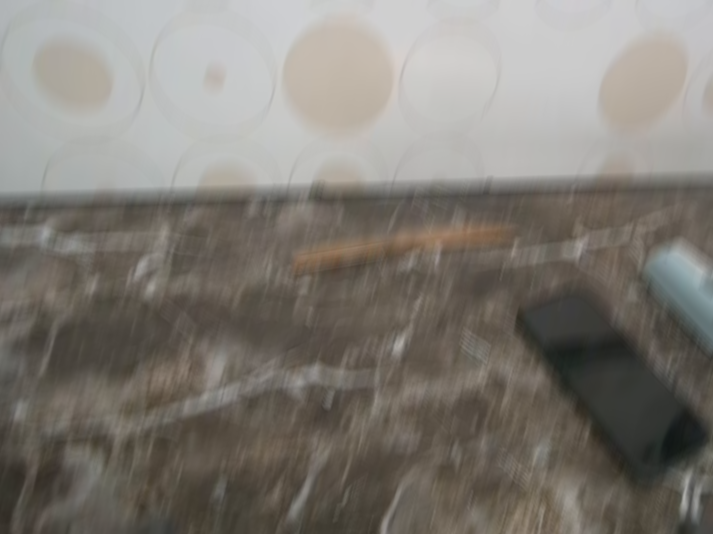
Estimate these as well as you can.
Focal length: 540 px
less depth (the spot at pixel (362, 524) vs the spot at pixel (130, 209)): The spot at pixel (362, 524)
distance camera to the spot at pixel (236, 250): 18.8in
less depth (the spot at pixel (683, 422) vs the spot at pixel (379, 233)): The spot at pixel (683, 422)
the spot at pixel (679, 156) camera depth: 24.3in
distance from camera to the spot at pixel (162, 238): 19.1in
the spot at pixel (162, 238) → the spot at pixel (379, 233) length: 7.4in
